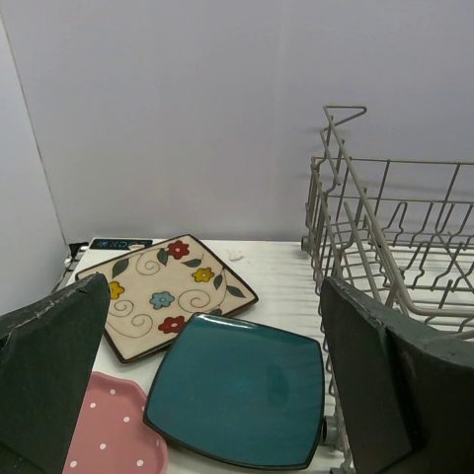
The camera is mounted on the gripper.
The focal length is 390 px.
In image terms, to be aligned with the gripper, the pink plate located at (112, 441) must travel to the right.
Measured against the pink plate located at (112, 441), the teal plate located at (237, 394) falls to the right in the image.
